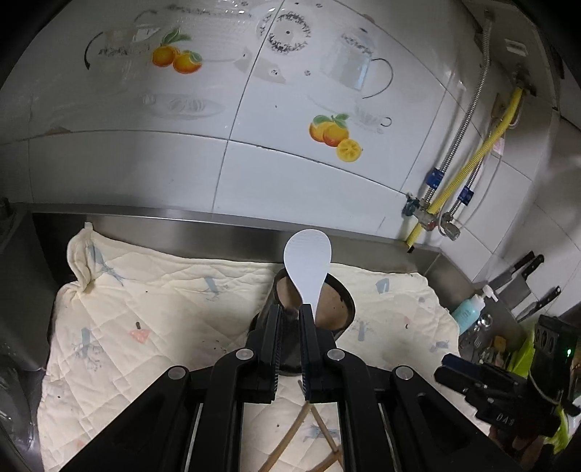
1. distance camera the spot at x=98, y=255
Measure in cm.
23.3
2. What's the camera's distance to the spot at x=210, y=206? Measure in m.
0.302
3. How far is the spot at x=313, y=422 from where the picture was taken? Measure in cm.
22.0
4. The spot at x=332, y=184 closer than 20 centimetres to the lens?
No.
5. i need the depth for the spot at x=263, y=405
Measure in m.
0.224
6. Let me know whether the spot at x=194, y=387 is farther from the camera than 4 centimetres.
Yes.
